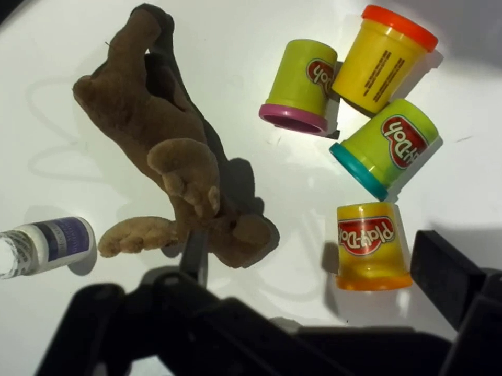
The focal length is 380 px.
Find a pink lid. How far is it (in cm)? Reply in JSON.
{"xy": [293, 117], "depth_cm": 25.5}
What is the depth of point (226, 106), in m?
0.324
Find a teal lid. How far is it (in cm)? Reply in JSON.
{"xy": [358, 171], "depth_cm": 24.0}
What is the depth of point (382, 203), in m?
0.253
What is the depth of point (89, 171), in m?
0.386
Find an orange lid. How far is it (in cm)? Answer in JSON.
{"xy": [374, 282], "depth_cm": 24.2}
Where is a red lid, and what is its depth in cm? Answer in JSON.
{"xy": [400, 25], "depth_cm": 22.7}
